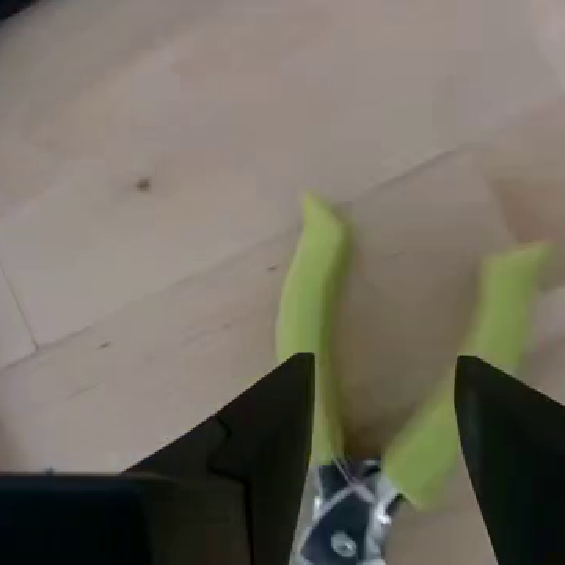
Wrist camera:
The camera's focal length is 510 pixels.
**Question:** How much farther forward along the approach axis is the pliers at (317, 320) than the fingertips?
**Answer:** 35mm

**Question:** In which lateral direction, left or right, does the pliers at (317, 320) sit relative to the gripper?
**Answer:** left

